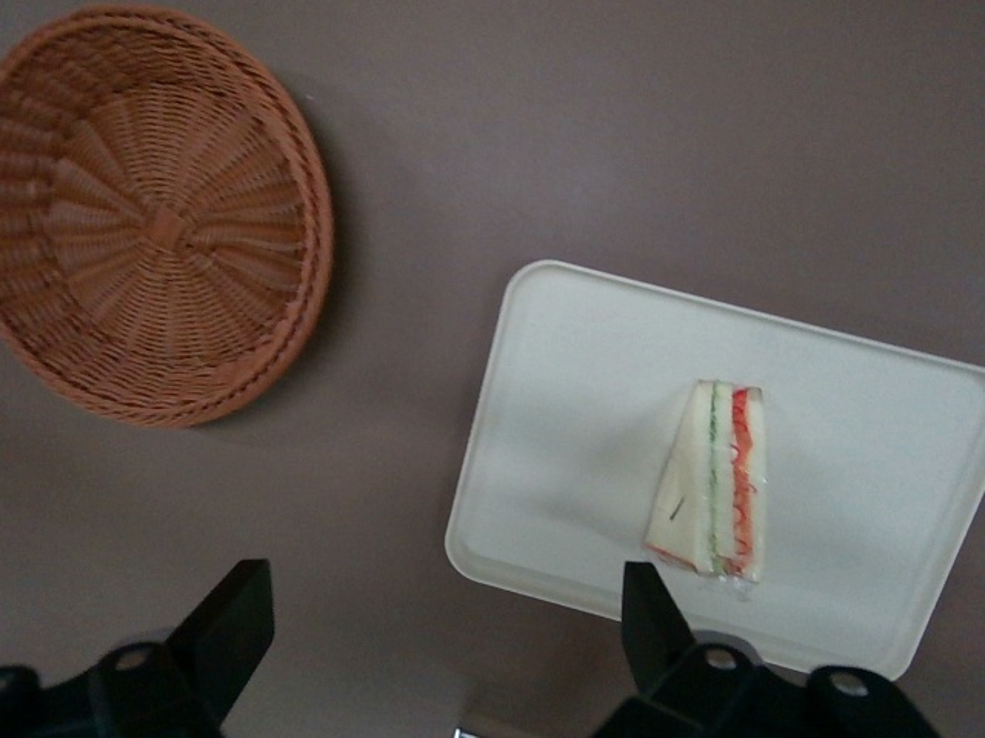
Only counting the approach direction, the sandwich at pixel (716, 485) is forward of the fingertip plane by 26.9 centimetres.
The gap from the gripper tips to the cream tray at pixel (570, 400) is around 30.8 centimetres.
The gripper's remaining advance to be level with the reddish-brown woven basket at pixel (156, 216) is 32.3 centimetres.
For pointing at the reddish-brown woven basket at pixel (156, 216), the required shift in the wrist image is up.
I need to move sideways to line up with the sandwich at pixel (716, 485), and the move is 17.7 centimetres to the right.
I need to move sideways to line up with the reddish-brown woven basket at pixel (156, 216), and the move is 25.0 centimetres to the left.
